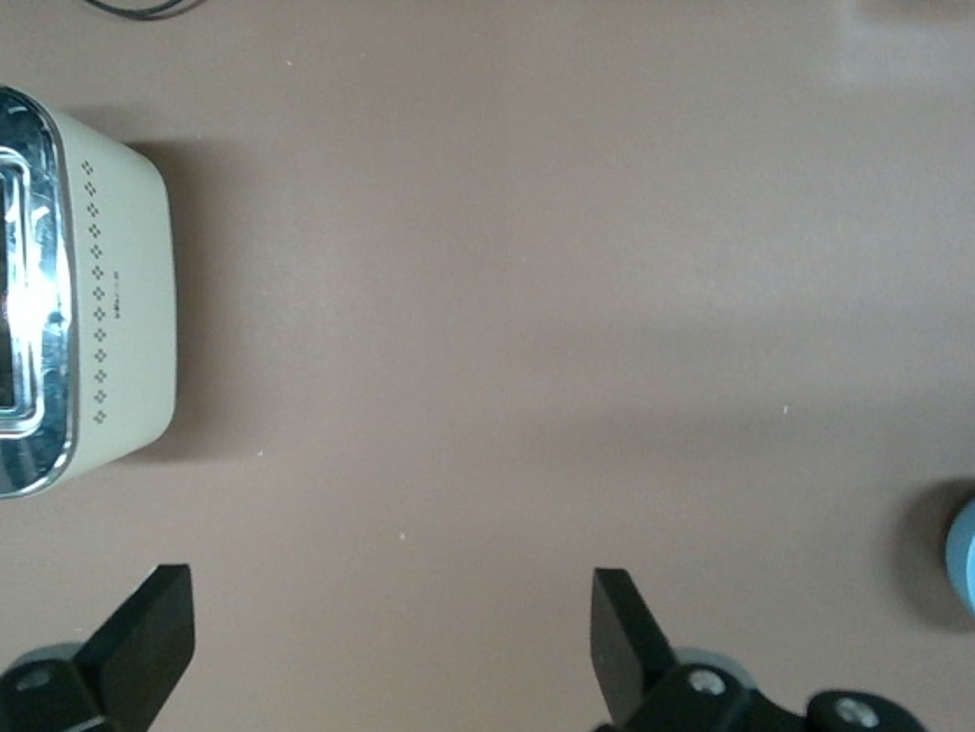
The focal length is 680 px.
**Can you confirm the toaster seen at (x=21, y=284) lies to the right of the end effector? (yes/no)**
no

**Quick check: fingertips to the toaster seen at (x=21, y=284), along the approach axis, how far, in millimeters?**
244 millimeters

